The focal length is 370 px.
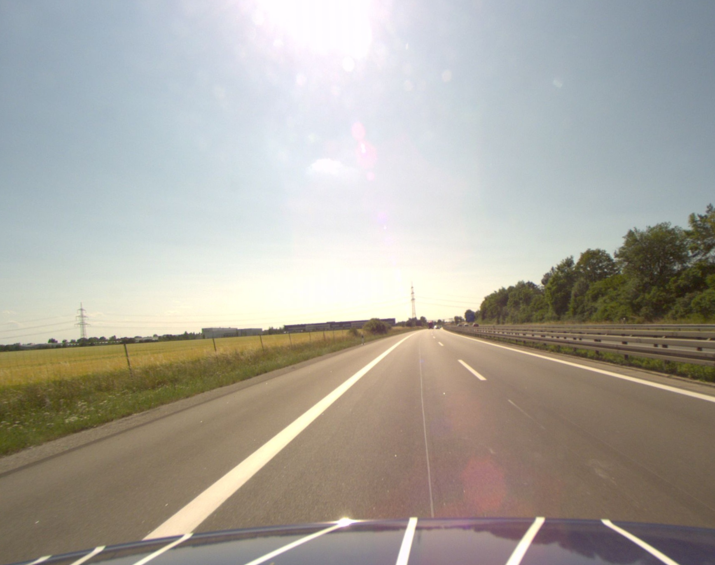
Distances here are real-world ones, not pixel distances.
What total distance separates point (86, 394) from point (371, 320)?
5991 centimetres

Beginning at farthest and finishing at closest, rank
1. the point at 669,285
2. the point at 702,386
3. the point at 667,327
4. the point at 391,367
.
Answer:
the point at 669,285, the point at 667,327, the point at 391,367, the point at 702,386

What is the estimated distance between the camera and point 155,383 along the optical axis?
12.6 metres

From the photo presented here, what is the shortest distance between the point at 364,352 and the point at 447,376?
12113 mm

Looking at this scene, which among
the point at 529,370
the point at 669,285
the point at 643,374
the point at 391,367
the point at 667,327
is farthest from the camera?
the point at 669,285

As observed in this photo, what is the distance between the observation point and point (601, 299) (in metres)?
48.7

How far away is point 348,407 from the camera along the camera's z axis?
24.9 ft

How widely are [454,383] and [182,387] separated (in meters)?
7.77

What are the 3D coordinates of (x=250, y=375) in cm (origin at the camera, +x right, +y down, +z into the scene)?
(-369, 339, 1381)

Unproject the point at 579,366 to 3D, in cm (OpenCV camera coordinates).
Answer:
(819, 304, 1245)

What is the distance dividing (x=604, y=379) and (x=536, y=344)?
39.7 feet

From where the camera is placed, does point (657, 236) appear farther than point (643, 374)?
Yes

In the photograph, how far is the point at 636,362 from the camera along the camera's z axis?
1061 centimetres

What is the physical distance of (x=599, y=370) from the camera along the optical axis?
1115 centimetres

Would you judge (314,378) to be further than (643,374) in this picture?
Yes

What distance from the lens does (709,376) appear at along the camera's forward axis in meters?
7.23

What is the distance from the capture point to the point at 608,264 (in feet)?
188

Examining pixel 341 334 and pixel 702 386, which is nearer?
pixel 702 386

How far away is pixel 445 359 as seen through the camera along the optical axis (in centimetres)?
1709

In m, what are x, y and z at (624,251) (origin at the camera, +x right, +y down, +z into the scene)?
(32.27, -3.88, 41.67)

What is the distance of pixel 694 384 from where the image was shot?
24.6 feet

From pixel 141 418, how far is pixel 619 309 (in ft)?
167

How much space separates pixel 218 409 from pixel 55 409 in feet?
13.7
